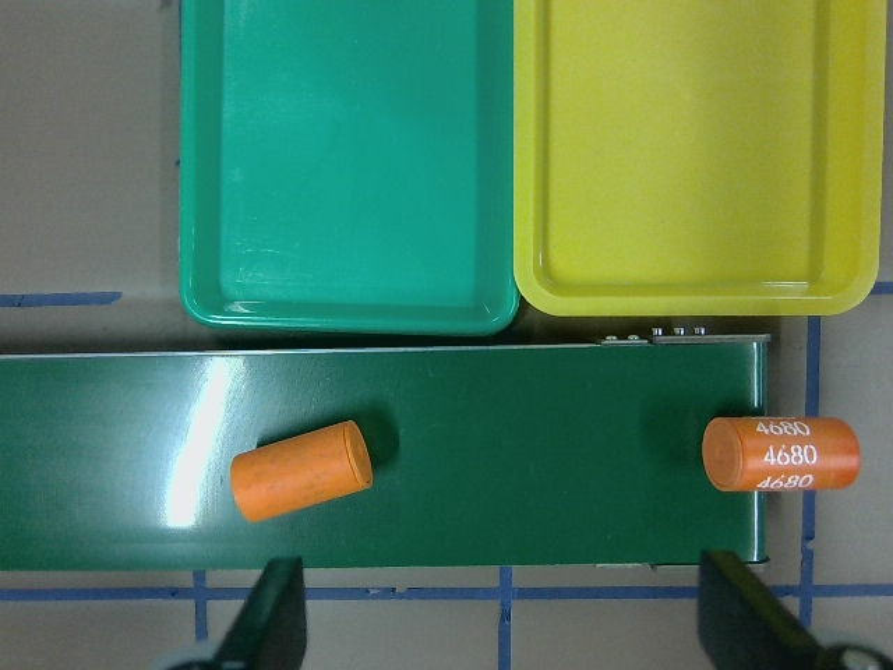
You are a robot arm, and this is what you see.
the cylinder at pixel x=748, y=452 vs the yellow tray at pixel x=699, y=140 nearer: The cylinder.
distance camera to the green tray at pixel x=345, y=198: 50.0 cm.
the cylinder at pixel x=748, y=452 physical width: 4.6 cm.
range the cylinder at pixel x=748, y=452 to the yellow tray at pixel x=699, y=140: 24.0 cm.
